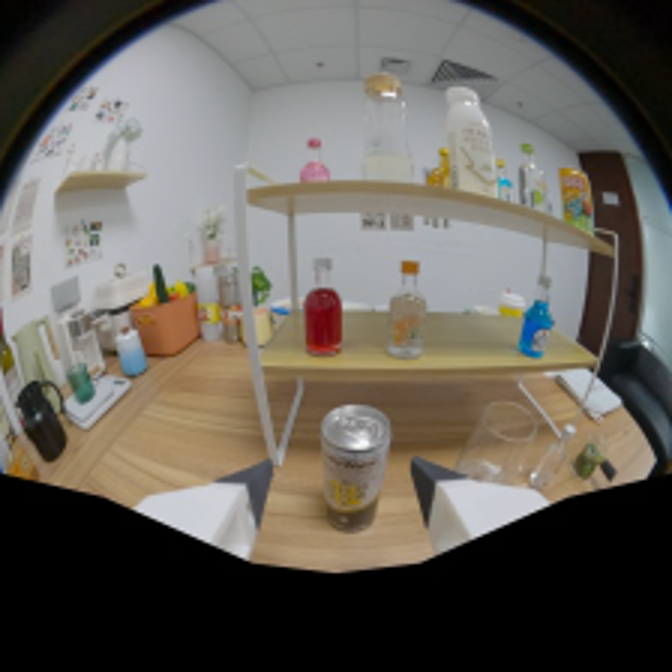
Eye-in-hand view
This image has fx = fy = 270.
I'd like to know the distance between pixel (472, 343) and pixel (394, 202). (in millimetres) My estimate is 193 millimetres.
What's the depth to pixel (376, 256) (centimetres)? Around 195.9 centimetres.
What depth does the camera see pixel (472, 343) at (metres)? 0.299 metres, roughly.
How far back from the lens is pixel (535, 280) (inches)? Around 74.7 inches.
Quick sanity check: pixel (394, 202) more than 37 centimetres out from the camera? No
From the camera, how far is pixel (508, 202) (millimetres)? Pixel (508, 202) sits about 178 millimetres away.
